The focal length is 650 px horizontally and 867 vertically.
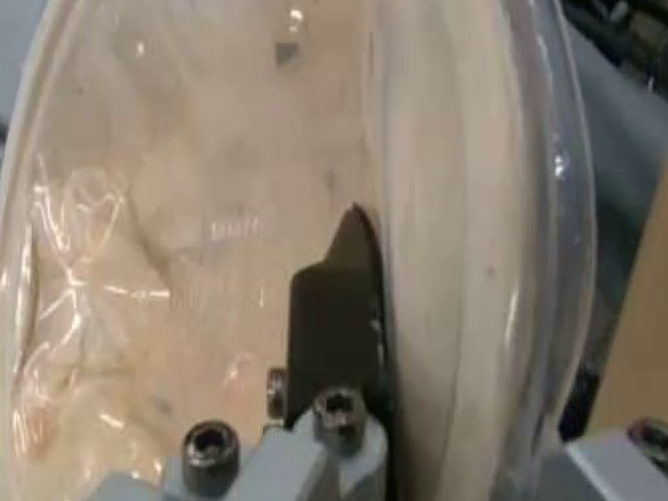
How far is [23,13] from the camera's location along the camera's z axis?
2636 mm

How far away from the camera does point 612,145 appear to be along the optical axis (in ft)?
3.84

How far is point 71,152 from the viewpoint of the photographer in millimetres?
199

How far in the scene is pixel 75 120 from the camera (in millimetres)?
198

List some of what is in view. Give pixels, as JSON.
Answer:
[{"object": "lidded bowl", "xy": [221, 174]}]
